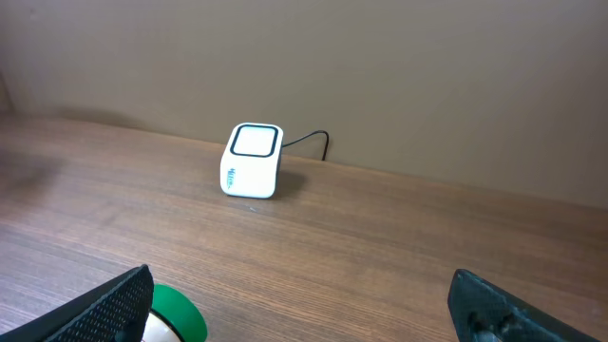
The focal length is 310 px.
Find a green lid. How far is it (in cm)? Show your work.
Position in the image: (174, 307)
Edge pixels: (169, 322), (190, 301)
Apparent size = √((190 - 169)² + (322 - 301)²) = 30 px
True size ≈ 2.1 cm
Distance = focal length × true size / apparent size = 310 × 2.1 / 30 = 21.7 cm
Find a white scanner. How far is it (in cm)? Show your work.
Position in the image: (250, 165)
Edge pixels: (222, 157), (280, 163)
Apparent size = √((280 - 222)² + (163 - 157)²) = 58 px
True size ≈ 9.2 cm
Distance = focal length × true size / apparent size = 310 × 9.2 / 58 = 49.2 cm
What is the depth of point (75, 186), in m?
0.494
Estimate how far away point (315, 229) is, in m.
0.433
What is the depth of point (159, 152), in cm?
63.9
